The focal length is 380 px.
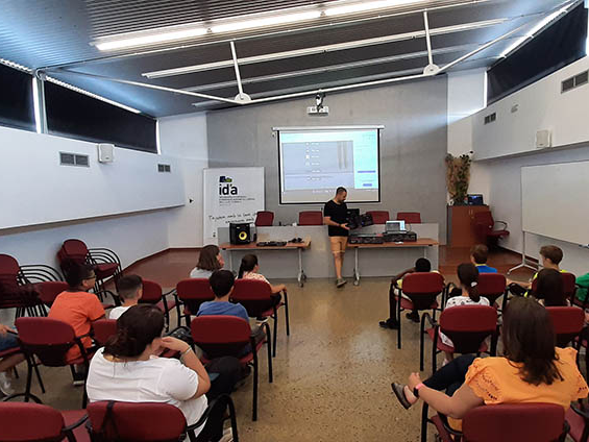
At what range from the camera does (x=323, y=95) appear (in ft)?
29.6

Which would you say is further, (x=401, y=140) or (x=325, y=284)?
(x=401, y=140)

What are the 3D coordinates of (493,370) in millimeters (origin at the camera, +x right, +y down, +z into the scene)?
(782, 587, 1496)

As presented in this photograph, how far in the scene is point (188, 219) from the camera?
9672 millimetres

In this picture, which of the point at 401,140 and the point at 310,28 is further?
the point at 401,140

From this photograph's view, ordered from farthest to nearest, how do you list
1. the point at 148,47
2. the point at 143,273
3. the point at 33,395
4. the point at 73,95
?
the point at 143,273 → the point at 73,95 → the point at 148,47 → the point at 33,395

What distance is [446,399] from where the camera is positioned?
161cm

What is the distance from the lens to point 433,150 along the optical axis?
9.37m

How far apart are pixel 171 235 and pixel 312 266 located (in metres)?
4.62

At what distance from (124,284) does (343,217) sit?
152 inches

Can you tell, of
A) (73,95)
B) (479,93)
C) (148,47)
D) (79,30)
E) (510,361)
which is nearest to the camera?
(510,361)

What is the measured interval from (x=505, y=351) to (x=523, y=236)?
6326 mm

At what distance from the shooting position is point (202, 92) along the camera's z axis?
7698 mm

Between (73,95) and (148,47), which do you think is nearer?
(148,47)

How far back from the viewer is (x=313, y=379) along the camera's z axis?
3185mm

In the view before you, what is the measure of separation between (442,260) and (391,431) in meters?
5.69

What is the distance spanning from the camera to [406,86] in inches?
367

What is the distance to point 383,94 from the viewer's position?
30.6ft

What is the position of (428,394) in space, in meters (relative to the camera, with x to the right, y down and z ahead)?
(0.59, 0.76, 1.67)

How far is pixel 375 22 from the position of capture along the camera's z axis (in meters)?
5.51

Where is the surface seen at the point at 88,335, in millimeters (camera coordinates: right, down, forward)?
(-1540, 852, 2861)

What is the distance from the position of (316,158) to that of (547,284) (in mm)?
6569

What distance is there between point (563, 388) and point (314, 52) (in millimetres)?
6023
